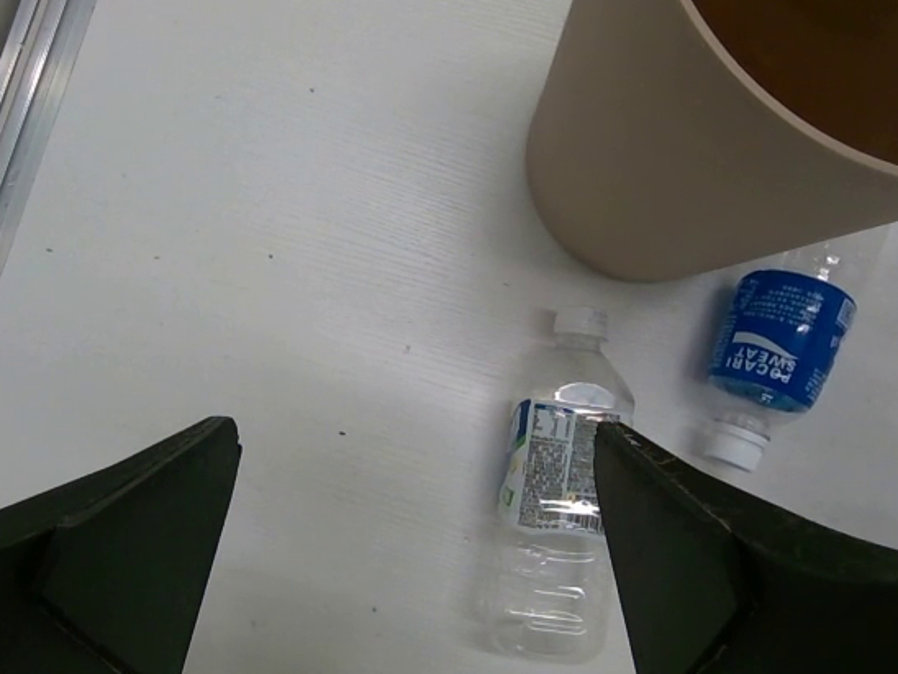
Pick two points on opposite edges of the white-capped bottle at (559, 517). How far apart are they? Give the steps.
Actual size ~ 22.1 cm
Endpoints: (545, 658), (581, 308)
Apparent size = sqrt((581 - 545)**2 + (658 - 308)**2) = 352 px
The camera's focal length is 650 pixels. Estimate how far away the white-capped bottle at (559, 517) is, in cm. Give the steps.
Distance = focal length * actual size / apparent size = 650 * 22.1 / 352 = 40.8 cm
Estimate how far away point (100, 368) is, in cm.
39.8
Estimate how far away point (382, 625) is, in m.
0.399
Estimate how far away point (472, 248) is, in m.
0.412
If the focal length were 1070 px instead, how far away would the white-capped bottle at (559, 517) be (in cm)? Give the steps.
Distance = focal length * actual size / apparent size = 1070 * 22.1 / 352 = 67.2 cm
